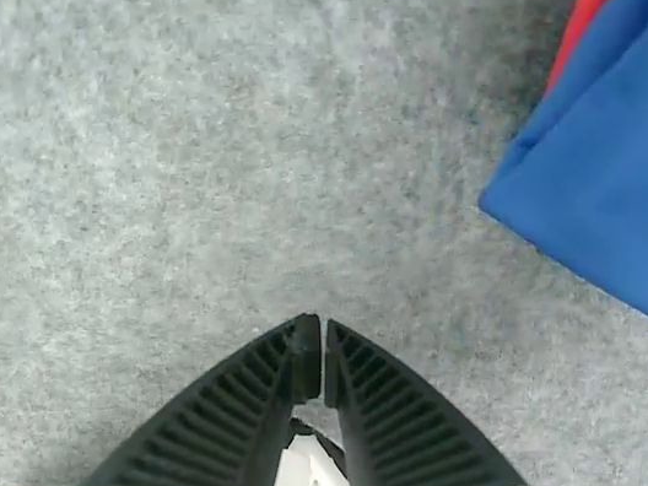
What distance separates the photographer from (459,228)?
0.22 m

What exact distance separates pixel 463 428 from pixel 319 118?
14.4 centimetres

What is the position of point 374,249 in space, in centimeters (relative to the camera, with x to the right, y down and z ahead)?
(2.1, 0.3, 22.8)

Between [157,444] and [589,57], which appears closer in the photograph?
[157,444]

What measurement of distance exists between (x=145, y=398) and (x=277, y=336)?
6.36 inches

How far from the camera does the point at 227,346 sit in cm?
24.7

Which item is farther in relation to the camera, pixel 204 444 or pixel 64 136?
pixel 64 136

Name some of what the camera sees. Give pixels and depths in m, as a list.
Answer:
- blue shirt (642, 181): 0.154 m

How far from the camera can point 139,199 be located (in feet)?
0.74

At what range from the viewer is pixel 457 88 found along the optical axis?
20.3cm

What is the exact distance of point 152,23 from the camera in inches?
7.95

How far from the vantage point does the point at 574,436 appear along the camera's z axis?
0.840ft

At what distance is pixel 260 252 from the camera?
23.1cm

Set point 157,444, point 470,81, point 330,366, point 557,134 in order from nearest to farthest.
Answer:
point 157,444
point 330,366
point 557,134
point 470,81

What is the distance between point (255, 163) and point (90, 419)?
0.486 ft

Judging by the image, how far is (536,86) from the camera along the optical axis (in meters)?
0.20

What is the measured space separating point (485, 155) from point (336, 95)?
62 mm

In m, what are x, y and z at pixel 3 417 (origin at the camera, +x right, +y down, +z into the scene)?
(-0.150, 0.082, 0.269)
